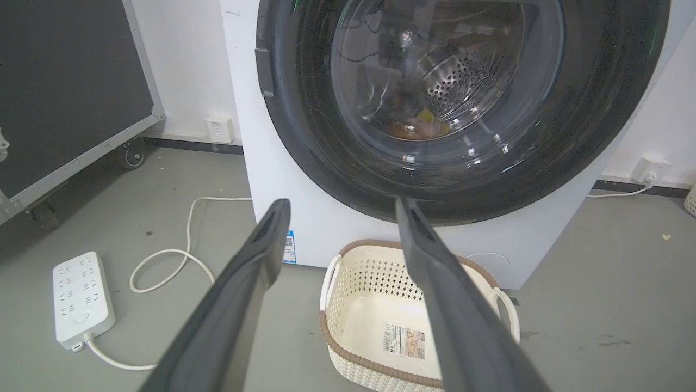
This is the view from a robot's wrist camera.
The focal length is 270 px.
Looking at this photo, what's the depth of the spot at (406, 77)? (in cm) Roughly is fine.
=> 41 centimetres
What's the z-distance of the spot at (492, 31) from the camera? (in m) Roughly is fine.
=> 0.36 metres
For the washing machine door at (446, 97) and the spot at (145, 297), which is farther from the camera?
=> The spot at (145, 297)
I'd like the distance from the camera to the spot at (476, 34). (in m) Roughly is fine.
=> 0.36 metres
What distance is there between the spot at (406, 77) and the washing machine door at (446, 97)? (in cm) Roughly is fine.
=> 7 centimetres
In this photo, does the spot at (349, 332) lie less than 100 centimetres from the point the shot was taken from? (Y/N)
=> Y
